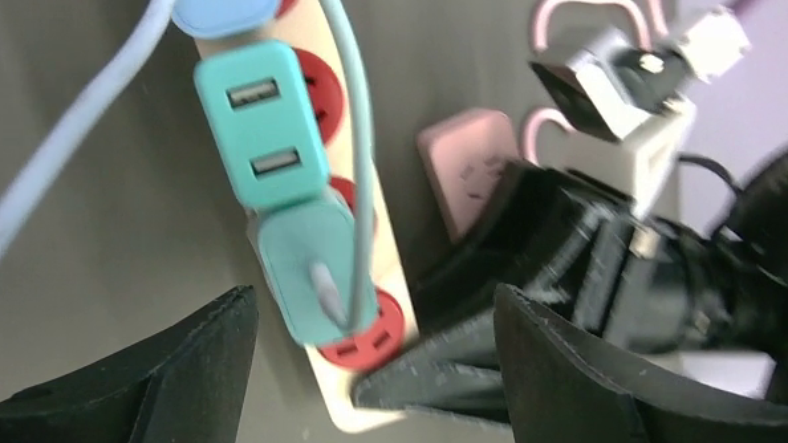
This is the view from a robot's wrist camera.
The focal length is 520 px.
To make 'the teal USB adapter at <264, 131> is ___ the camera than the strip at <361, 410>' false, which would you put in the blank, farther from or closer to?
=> Farther from.
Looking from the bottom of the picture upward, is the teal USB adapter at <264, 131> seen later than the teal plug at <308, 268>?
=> Yes.
